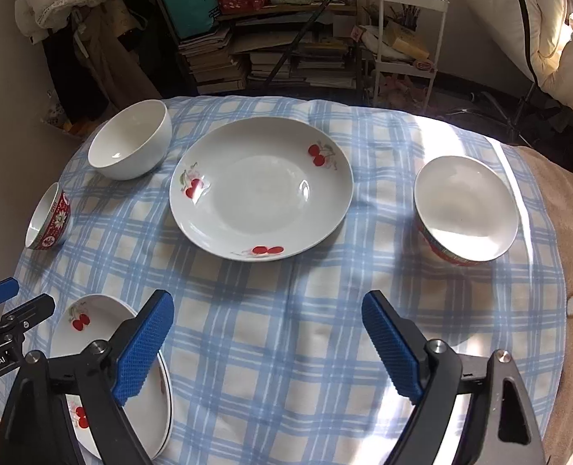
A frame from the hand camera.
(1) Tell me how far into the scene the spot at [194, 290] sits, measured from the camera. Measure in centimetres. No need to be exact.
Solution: 23cm, roughly.
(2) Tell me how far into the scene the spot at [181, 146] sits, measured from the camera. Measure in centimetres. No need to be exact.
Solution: 33cm, roughly.
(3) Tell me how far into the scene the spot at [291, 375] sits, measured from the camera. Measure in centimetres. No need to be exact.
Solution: 19cm, roughly.
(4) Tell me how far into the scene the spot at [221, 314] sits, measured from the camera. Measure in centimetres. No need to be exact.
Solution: 22cm, roughly.
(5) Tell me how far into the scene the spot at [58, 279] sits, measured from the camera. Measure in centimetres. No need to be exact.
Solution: 25cm, roughly.
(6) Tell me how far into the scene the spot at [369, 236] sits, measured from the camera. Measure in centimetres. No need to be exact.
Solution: 24cm, roughly.
